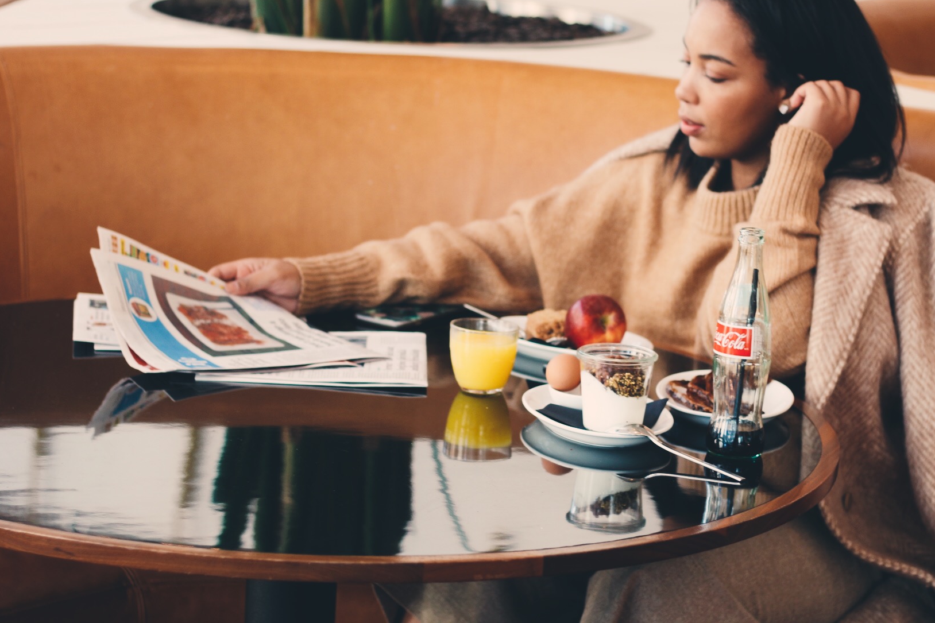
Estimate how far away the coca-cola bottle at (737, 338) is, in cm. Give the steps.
Edges: (756, 228), (740, 472)
Physical size across the view: about 24.6 cm
Size in pixels = sqrt((756 - 740)^2 + (472 - 228)^2) = 245 px
Focal length: about 2210 px
Distance from the camera = focal length * physical size / size in pixels = 2210 * 24.6 / 245 = 221.9 cm
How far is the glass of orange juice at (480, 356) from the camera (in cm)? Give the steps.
Edges: (482, 317), (482, 394)
Physical size across the view: about 8.2 cm
Size in pixels = 394 - 317 = 77 px
Distance from the camera = focal length * physical size / size in pixels = 2210 * 8.2 / 77 = 235.4 cm
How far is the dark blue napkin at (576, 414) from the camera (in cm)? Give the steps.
Edges: (538, 411), (665, 405)
Physical size across the view: about 12.9 cm
Size in pixels = sqrt((665 - 538)^2 + (411 - 405)^2) = 127 px
Distance from the camera = focal length * physical size / size in pixels = 2210 * 12.9 / 127 = 224.5 cm
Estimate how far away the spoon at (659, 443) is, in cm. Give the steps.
Edges: (614, 426), (745, 479)
Physical size across the view: about 14.0 cm
Size in pixels = sqrt((745 - 614)^2 + (479 - 426)^2) = 141 px
Distance from the camera = focal length * physical size / size in pixels = 2210 * 14.0 / 141 = 219.4 cm
